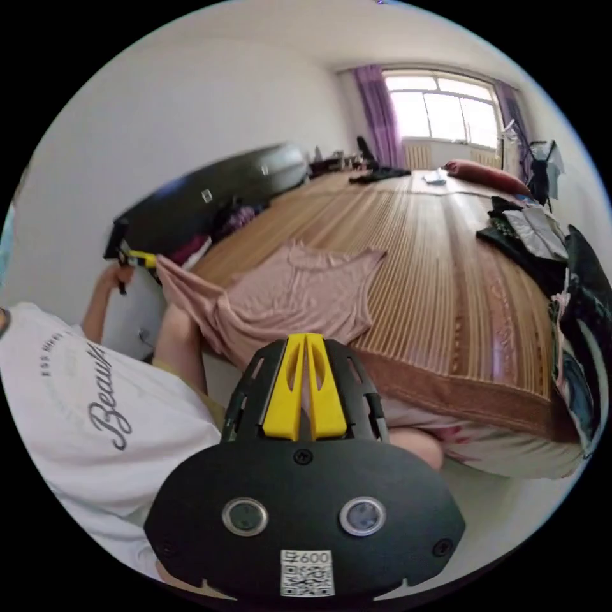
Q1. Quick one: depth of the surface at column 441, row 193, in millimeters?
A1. 754 millimeters

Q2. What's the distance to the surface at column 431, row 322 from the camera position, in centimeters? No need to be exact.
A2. 33 centimeters

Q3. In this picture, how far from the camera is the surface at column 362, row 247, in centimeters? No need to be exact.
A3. 59 centimeters

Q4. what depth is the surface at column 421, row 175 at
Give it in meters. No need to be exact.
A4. 1.15 meters

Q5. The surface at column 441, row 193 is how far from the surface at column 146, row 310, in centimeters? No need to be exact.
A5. 247 centimeters

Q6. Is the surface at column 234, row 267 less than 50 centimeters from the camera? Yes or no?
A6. no

